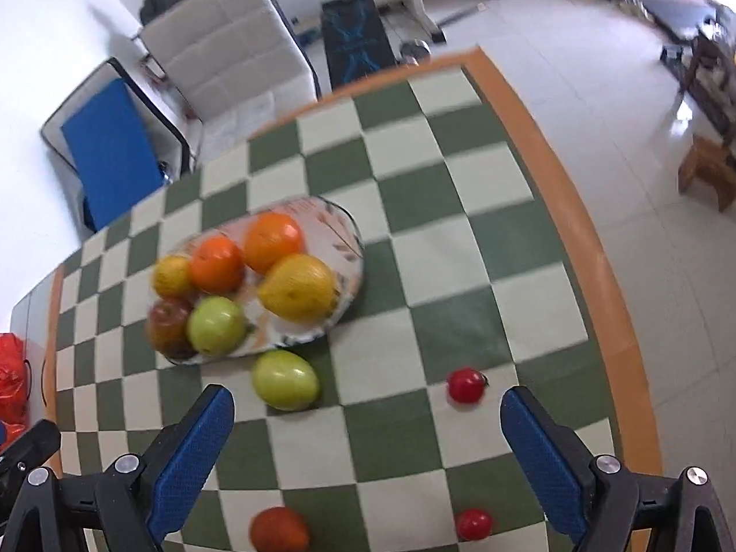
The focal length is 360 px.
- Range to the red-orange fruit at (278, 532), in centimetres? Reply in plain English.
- The depth of the red-orange fruit at (278, 532) is 24.8 centimetres.
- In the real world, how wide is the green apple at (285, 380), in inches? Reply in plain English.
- A grasp on the green apple at (285, 380) requires a jaw opening of about 2.5 inches.
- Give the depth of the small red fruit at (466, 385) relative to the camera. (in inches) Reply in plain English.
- The distance from the camera to the small red fruit at (466, 385) is 10.7 inches.
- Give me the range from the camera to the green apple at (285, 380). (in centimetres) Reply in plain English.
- Relative to the camera, the green apple at (285, 380) sits at a depth of 28.8 centimetres.
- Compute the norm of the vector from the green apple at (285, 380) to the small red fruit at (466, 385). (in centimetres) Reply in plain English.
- Straight-line distance, the green apple at (285, 380) to the small red fruit at (466, 385): 15.0 centimetres.
